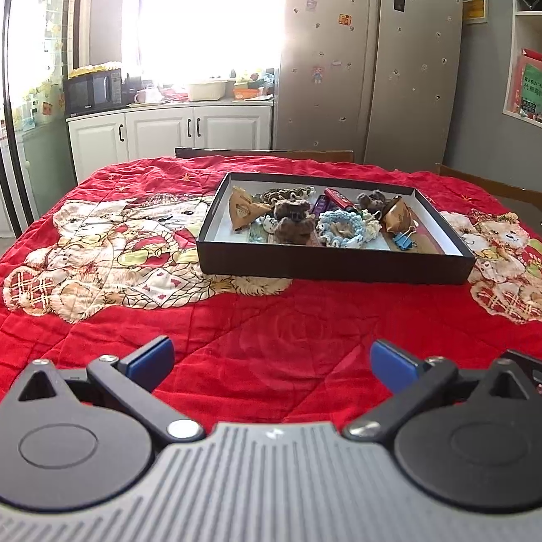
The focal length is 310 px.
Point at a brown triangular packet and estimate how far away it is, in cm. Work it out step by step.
Pixel: (245, 209)
Edge pixels: (232, 186), (253, 220)
Apparent size = √((253 - 232)² + (220 - 186)²) = 40 px
True size ≈ 5.4 cm
Distance = focal length × true size / apparent size = 310 × 5.4 / 40 = 41.9 cm
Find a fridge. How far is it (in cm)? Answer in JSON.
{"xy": [367, 78], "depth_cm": 121.0}
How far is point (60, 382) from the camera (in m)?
0.071
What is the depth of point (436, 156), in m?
1.420
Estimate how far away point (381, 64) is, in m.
1.168
